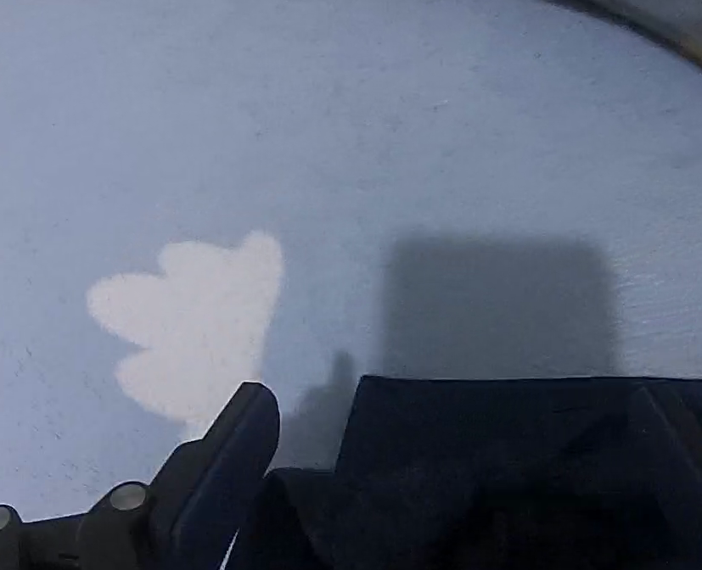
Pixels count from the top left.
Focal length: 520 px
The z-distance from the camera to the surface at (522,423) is 17.2 cm.
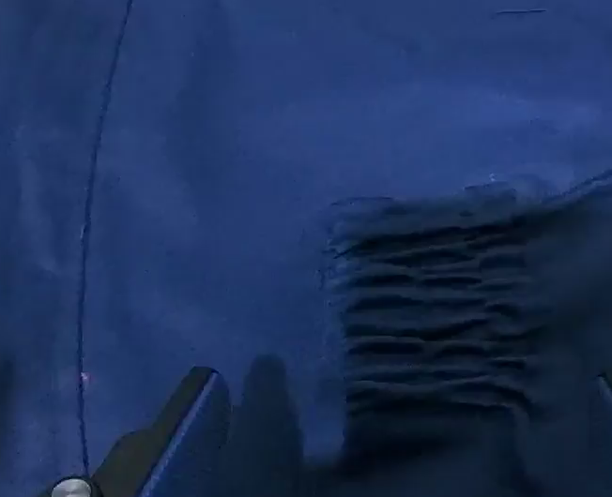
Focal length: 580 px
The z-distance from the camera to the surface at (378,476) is 13.7 cm.
